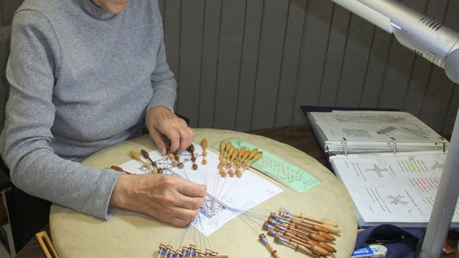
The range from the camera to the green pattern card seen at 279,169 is 4 ft.
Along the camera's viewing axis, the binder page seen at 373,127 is 5 ft out.
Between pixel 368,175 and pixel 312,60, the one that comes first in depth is pixel 368,175.
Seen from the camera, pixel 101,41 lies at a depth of 4 ft.
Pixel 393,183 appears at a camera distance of 4 ft.
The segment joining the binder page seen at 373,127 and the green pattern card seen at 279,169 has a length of 1 ft.
